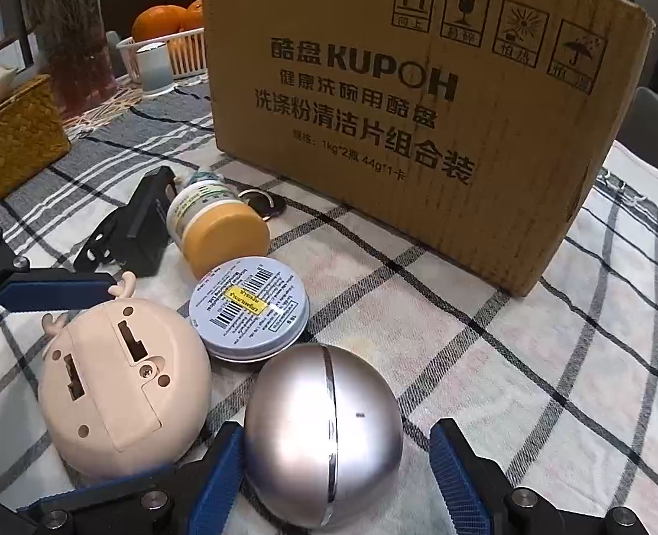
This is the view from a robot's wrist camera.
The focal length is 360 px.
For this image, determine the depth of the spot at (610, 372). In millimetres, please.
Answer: Around 139mm.
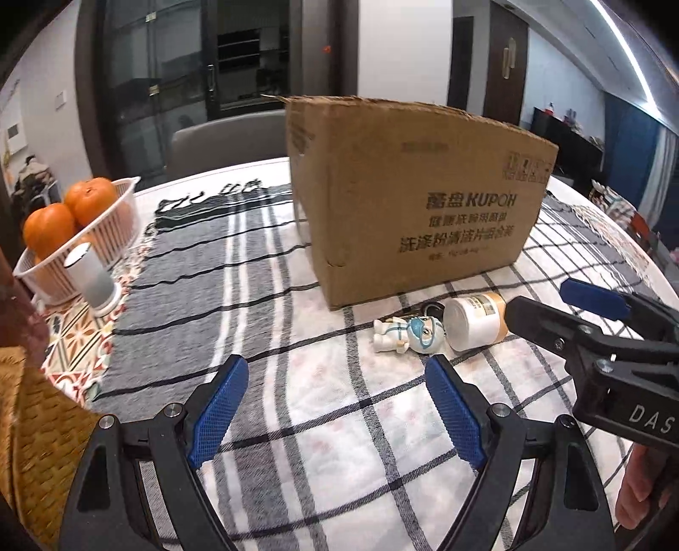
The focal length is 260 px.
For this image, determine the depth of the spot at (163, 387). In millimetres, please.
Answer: Around 152mm.
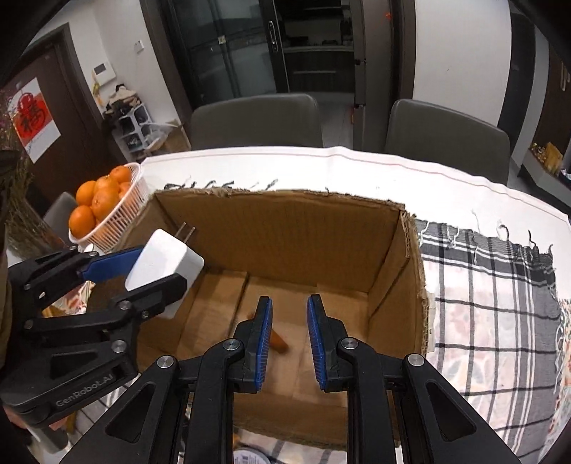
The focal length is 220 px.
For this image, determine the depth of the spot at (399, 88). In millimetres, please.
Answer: Around 842mm.
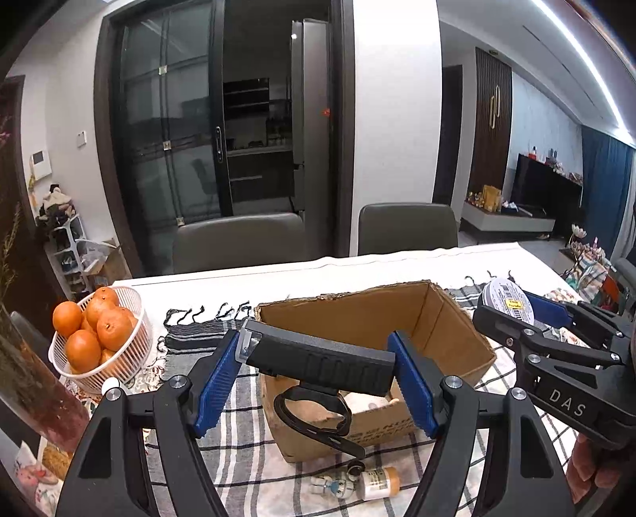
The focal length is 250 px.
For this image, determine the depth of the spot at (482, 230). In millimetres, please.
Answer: Around 2154mm.
